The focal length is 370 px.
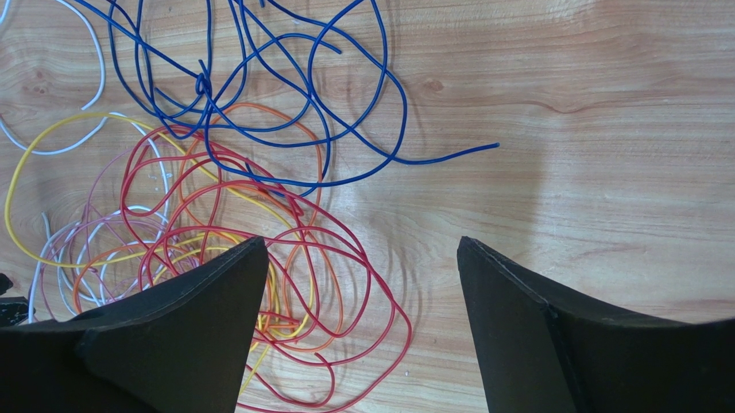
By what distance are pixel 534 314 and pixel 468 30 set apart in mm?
139

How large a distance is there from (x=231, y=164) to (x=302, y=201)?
0.167 feet

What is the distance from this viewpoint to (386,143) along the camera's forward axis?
19.2 centimetres

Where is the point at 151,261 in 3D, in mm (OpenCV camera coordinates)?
(-147, 39, 255)

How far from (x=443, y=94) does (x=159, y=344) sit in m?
0.156

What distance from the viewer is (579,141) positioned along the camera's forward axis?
165mm

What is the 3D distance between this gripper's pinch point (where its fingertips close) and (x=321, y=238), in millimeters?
68

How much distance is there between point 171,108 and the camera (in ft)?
0.751

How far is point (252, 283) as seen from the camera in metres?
0.130

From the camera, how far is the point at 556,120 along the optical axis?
0.547 feet

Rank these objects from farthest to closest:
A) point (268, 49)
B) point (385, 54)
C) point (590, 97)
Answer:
point (268, 49)
point (385, 54)
point (590, 97)

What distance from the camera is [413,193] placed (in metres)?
0.192

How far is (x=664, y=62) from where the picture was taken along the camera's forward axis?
0.151m

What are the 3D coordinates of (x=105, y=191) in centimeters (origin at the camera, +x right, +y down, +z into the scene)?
(-18.2, -1.0, 25.9)

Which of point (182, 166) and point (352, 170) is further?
point (182, 166)

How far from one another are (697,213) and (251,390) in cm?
26.7

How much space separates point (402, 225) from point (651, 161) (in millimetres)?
115

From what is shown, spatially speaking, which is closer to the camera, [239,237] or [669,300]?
[669,300]

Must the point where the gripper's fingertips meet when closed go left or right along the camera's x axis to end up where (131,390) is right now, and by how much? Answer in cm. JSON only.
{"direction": "left", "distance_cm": 4.0}

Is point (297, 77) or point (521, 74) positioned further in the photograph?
point (297, 77)

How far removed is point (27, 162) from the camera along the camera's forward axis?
278 mm

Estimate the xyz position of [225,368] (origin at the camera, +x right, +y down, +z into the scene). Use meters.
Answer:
(-0.039, 0.047, 0.105)

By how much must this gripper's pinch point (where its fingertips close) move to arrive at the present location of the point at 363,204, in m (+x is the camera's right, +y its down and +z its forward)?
(0.001, -0.018, 0.052)

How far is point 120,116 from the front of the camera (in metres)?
0.235

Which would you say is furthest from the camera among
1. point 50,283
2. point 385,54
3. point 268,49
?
point 50,283

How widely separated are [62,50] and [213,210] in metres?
0.156

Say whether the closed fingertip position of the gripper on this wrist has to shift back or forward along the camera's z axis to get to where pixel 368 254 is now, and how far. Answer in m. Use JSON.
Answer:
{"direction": "forward", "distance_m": 0.057}
